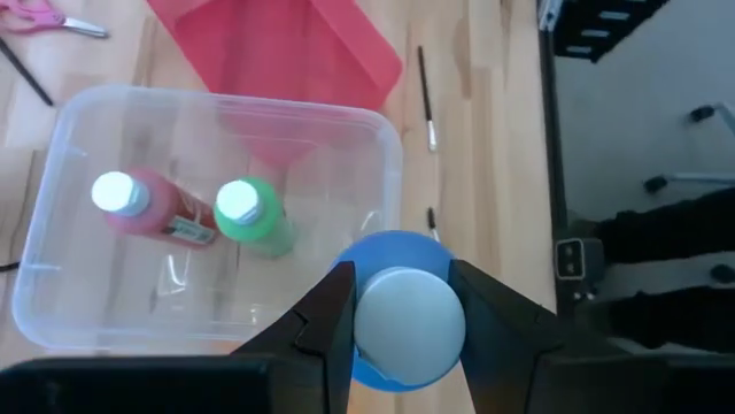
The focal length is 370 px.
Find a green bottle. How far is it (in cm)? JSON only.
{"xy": [250, 219], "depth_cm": 26.1}
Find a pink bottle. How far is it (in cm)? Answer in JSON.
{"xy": [152, 211], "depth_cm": 26.7}
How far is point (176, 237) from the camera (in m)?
0.319
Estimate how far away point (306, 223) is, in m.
0.420
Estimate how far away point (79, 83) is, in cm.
42.7
